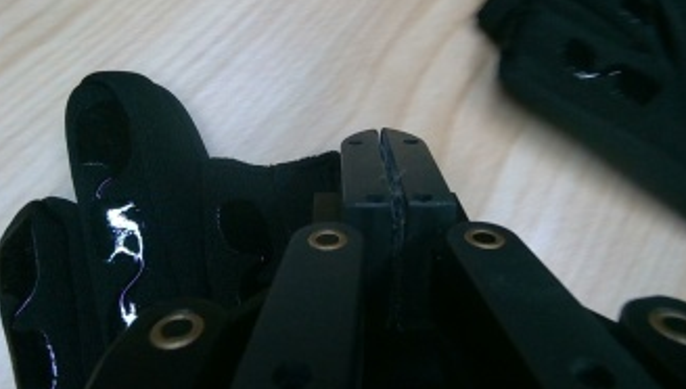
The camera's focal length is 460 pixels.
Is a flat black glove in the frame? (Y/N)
Y.

